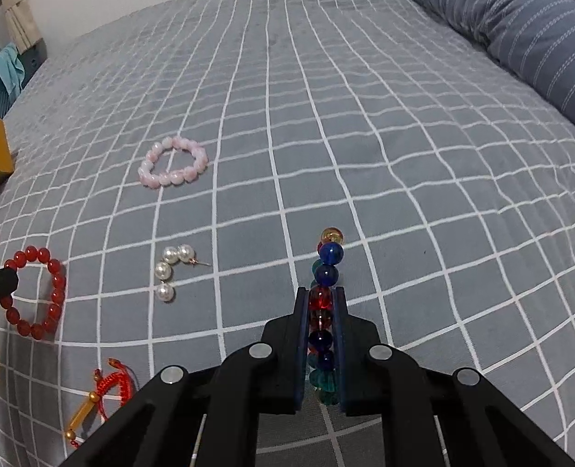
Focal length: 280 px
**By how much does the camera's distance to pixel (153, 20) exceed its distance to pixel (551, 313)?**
approximately 0.51 meters

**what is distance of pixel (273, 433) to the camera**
approximately 0.12 meters

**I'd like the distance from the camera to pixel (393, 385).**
approximately 0.06 meters

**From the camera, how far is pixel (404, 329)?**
approximately 0.15 meters

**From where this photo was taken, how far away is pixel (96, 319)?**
approximately 0.17 meters

